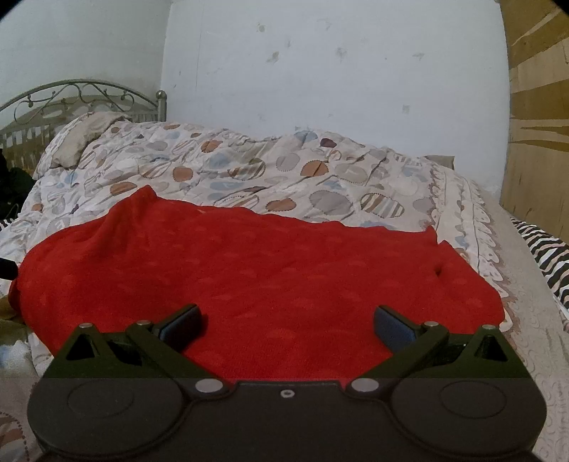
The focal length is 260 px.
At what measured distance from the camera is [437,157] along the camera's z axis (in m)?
1.00

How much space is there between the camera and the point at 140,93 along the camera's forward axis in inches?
57.21

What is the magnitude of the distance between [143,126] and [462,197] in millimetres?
1033

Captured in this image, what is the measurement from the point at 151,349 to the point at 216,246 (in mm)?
174

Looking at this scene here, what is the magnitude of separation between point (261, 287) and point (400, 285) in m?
0.10

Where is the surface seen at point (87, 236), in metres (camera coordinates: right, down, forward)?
(-0.220, -0.010, 0.231)

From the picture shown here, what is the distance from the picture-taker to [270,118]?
57.31 inches

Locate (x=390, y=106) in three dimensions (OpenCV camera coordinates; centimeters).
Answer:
(53.8, -72.7, 118.5)

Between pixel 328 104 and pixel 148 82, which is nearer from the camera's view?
pixel 328 104

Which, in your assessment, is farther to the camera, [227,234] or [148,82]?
[148,82]

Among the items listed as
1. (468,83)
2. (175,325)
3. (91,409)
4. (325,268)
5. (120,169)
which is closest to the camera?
(91,409)

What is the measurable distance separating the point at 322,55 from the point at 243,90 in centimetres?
53.6

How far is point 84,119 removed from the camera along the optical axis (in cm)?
77.7

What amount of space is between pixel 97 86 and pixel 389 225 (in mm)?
1803

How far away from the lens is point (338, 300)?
0.17m

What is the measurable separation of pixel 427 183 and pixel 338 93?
1042 millimetres

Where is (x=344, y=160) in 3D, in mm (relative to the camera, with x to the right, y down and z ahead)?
(128, -191, 568)

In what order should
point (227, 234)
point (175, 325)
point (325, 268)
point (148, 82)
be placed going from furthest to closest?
point (148, 82) → point (227, 234) → point (325, 268) → point (175, 325)

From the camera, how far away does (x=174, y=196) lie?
0.47m

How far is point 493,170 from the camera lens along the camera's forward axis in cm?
106.5

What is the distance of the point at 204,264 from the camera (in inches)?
8.31

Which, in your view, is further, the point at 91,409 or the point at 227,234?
the point at 227,234

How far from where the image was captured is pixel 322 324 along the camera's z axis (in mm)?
144
